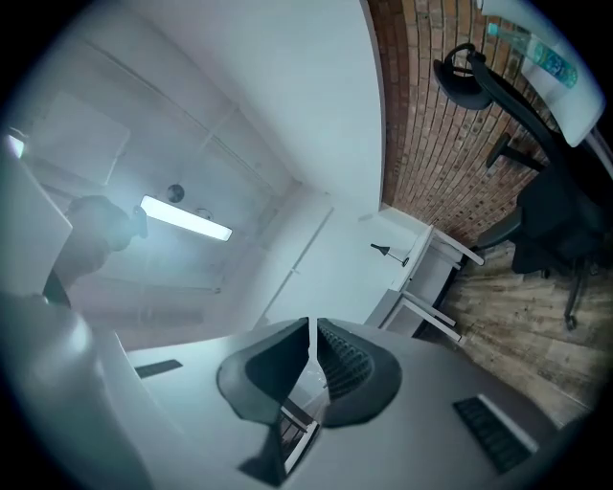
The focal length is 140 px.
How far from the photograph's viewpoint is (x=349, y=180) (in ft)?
5.034

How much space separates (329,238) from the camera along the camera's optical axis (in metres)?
2.120

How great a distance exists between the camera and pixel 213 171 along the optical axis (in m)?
1.428

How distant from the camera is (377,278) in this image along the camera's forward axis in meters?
1.740

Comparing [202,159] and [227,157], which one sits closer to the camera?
[202,159]

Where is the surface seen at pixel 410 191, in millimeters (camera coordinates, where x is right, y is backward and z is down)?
(981, -1238, -542)

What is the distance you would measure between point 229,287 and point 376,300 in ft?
8.637

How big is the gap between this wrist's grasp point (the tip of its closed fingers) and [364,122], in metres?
1.121

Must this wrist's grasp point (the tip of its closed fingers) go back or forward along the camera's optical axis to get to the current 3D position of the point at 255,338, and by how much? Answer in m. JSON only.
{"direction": "back", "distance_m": 0.037}

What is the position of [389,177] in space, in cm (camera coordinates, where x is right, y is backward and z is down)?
(76.3, -126.0, -68.2)

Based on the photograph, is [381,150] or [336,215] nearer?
[381,150]

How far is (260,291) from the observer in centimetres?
229.4

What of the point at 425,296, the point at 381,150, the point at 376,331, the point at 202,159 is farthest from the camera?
the point at 425,296

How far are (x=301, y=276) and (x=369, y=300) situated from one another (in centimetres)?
102.3

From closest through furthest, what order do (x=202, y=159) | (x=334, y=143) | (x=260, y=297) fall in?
1. (x=334, y=143)
2. (x=202, y=159)
3. (x=260, y=297)

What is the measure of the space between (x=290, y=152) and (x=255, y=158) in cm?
49.5

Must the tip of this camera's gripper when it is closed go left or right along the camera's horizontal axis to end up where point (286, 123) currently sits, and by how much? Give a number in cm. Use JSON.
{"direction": "left", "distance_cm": 24.3}

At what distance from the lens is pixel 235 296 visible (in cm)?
247.3

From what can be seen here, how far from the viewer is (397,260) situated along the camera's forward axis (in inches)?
66.91

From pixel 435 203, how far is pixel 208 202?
2.576 m

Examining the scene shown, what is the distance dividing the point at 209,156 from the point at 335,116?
1.438 m

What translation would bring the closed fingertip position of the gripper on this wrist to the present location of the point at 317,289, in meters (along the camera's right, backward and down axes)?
(0.074, -1.894, 0.574)

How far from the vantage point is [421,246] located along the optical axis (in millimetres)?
1169

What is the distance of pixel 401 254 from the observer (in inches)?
66.71

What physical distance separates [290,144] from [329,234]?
1.321m

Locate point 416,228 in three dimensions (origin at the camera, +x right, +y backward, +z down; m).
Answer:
(1.284, -1.561, -0.217)

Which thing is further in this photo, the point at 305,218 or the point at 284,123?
the point at 305,218
